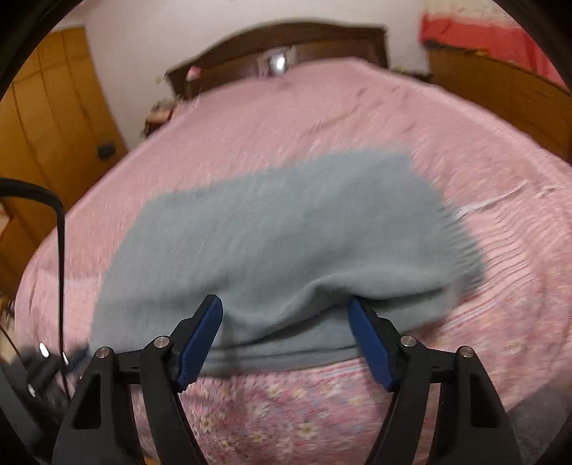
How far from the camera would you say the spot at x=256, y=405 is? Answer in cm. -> The spot at x=256, y=405 sits about 10.7 cm away.
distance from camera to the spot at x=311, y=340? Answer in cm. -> Close to 11.8 cm.
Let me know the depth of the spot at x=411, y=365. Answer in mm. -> Looks like 58 mm.
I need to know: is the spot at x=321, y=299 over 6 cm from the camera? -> Yes
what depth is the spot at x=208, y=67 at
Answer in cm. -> Its depth is about 158.7 cm.
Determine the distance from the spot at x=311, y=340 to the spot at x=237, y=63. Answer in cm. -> I get 231.4 cm.
